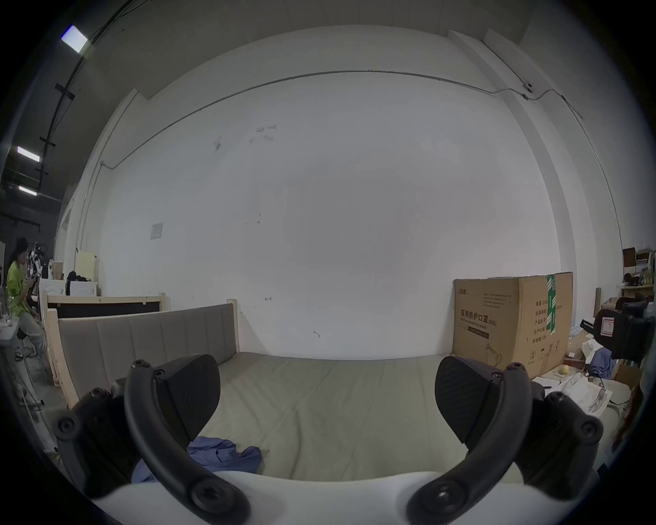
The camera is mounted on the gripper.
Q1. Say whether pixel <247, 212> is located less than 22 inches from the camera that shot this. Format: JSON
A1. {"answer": false}

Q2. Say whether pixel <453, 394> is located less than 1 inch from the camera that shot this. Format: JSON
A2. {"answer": false}

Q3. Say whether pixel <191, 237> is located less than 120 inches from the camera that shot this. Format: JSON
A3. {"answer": true}

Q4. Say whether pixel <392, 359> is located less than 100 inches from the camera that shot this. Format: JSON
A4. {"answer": true}

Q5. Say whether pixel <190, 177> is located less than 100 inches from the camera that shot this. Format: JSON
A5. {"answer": true}

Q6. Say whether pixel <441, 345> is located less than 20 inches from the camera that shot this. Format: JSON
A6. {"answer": false}

